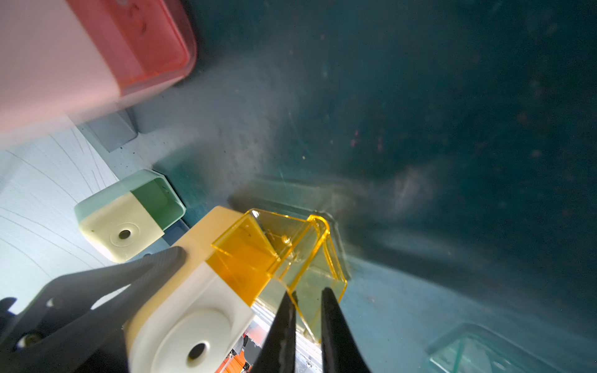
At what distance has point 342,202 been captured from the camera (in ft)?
0.279

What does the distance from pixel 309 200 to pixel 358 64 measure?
57mm

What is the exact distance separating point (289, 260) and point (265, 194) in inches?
1.58

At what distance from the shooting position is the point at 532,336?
0.216ft

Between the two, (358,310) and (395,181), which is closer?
(395,181)

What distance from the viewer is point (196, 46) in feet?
0.283

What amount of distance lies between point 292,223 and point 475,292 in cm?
7.6

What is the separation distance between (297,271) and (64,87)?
0.300 feet

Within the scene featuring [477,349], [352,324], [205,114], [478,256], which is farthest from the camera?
[352,324]

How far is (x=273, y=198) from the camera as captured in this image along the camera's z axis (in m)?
0.117

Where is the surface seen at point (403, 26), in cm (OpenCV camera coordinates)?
(2.2, -3.2, 4.5)

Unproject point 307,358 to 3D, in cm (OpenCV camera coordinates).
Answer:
(0.7, 23.0, 29.3)

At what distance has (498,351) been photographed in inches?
3.05

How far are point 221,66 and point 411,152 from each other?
0.258 feet

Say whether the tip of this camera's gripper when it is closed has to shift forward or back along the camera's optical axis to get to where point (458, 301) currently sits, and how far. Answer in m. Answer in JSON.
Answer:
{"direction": "back", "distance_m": 0.019}

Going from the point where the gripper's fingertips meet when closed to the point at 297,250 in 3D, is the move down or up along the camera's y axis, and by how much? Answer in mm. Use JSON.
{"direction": "up", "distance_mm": 22}

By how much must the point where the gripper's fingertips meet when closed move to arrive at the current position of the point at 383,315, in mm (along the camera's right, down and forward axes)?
(43, 15, 17)

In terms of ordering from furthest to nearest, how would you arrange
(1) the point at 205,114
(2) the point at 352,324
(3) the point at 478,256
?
(2) the point at 352,324, (1) the point at 205,114, (3) the point at 478,256

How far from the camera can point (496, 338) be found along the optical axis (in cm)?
7.4

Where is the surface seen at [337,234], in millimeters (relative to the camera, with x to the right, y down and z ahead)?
(16, 23, 99)

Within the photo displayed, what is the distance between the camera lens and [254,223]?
124 millimetres

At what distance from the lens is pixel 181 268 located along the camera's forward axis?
4.68 inches

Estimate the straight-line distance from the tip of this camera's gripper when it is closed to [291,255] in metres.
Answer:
0.020

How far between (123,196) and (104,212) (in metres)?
0.019

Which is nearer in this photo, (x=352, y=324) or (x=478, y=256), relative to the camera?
(x=478, y=256)

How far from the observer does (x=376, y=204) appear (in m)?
0.075

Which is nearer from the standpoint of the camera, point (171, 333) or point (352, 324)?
point (171, 333)
